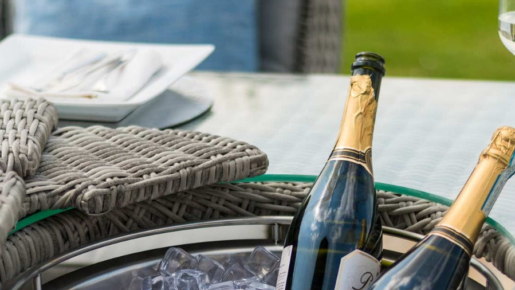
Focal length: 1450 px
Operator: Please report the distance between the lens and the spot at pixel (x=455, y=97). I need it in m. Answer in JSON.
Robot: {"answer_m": 1.598}
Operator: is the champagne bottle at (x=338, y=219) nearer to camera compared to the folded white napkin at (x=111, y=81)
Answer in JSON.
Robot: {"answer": true}
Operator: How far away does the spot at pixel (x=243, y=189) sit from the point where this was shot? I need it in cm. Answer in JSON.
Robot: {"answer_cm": 136.7}
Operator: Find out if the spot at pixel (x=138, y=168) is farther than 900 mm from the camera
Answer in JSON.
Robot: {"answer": true}
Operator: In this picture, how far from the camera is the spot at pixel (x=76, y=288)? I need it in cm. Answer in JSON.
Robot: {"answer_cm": 130.5}
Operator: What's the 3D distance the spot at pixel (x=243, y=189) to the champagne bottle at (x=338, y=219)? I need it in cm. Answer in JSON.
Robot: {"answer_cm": 10.8}
